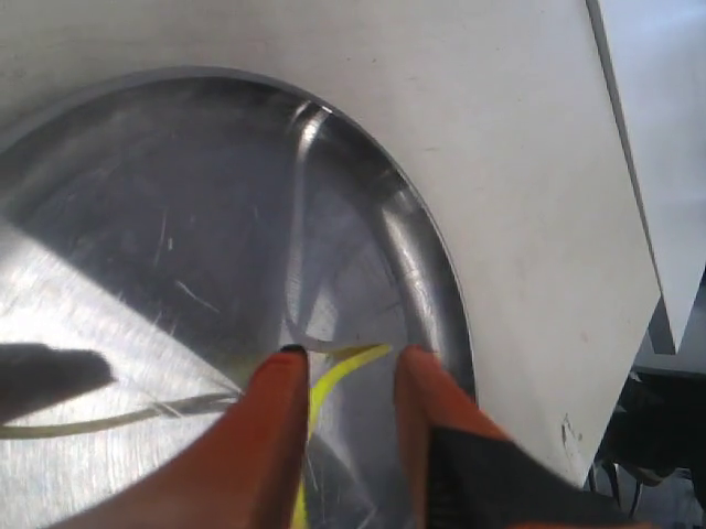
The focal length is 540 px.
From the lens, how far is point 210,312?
0.638ft

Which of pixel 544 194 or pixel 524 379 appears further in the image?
pixel 544 194

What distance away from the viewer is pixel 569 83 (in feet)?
1.63

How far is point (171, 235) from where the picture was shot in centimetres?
18.6

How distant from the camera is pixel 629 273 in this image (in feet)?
1.82

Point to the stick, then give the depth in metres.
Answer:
(330, 380), 0.234 metres

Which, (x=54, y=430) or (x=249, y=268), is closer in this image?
(x=54, y=430)

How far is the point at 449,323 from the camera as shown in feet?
0.95

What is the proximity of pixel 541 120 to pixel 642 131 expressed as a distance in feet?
0.92

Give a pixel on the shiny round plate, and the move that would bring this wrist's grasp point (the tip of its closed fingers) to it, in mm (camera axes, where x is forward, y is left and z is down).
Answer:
[435, 277], offset (166, -42, -12)

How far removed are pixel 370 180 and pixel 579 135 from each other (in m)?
0.32

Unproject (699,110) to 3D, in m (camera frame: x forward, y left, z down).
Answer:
(0.905, -0.575, -0.214)

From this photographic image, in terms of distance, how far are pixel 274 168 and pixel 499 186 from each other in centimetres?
20.3

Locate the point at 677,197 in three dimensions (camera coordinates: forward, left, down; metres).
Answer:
(0.730, -0.434, -0.056)

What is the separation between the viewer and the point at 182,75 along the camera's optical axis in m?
0.19

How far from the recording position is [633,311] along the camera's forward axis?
0.55 m

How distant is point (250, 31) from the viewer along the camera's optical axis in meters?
0.23

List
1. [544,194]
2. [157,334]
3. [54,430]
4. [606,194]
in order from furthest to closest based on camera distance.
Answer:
1. [606,194]
2. [544,194]
3. [157,334]
4. [54,430]

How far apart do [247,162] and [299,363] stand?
0.12 meters
